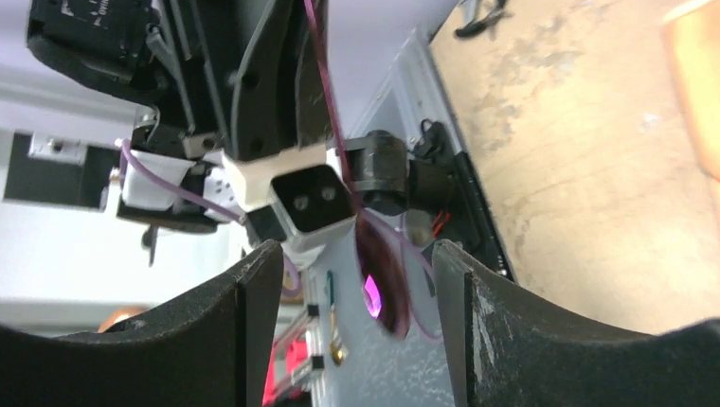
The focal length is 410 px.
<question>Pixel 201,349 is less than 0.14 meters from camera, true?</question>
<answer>yep</answer>
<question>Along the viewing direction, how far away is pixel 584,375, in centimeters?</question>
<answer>About 5 centimeters.</answer>
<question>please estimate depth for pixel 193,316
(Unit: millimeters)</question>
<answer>Roughly 78 millimeters from the viewpoint.</answer>
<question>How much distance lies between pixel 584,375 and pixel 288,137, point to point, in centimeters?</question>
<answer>I'd say 18 centimeters.</answer>
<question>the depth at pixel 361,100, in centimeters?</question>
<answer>Maybe 79 centimeters.</answer>
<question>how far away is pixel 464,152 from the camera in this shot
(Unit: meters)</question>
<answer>About 0.54 meters.</answer>
